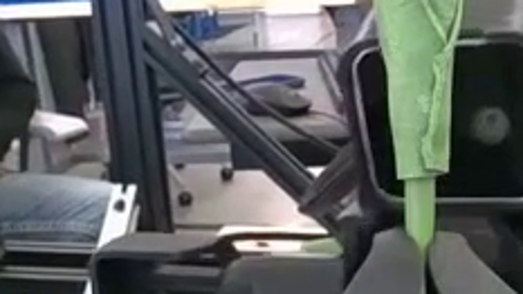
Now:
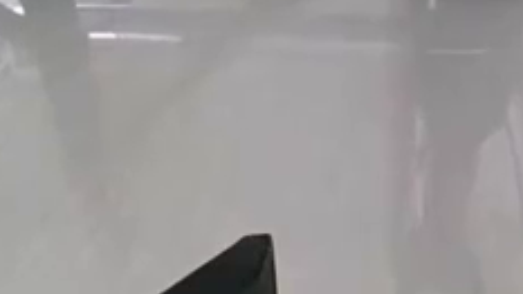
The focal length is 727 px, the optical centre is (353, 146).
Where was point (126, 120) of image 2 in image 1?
out of view
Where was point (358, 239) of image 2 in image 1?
out of view
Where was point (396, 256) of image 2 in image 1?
out of view
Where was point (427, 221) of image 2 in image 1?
out of view
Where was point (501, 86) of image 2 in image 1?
out of view
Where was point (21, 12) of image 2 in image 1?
out of view
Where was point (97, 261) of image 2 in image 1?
out of view
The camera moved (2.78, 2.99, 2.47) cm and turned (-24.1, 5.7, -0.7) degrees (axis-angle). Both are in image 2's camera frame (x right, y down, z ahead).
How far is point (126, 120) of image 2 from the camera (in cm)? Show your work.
Same point in image 1: out of view, so can't triangulate
Estimated depth ≈ 40.7 cm
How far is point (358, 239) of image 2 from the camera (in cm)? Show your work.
Same point in image 1: out of view, so can't triangulate
Estimated depth ≈ 33.9 cm
